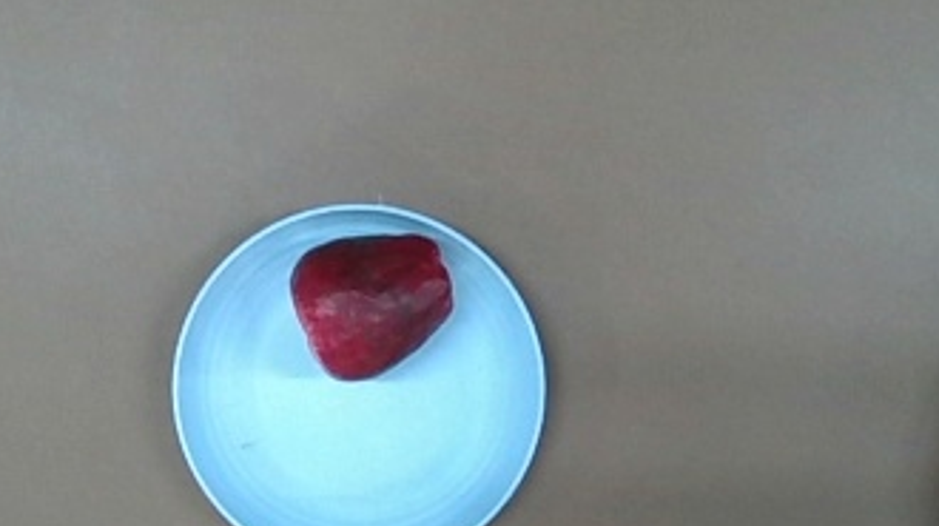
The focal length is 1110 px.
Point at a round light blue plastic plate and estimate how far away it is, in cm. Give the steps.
Position in the image: (368, 476)
Endpoints: (174, 389), (544, 389)
Size in the image = 544 - 174 = 370 px
Real size ≈ 19.8 cm
Depth = focal length × real size / size in the image = 1110 × 19.8 / 370 = 59.4 cm
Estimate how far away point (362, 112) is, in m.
0.601
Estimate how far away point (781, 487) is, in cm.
62.1
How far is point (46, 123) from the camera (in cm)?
59.9
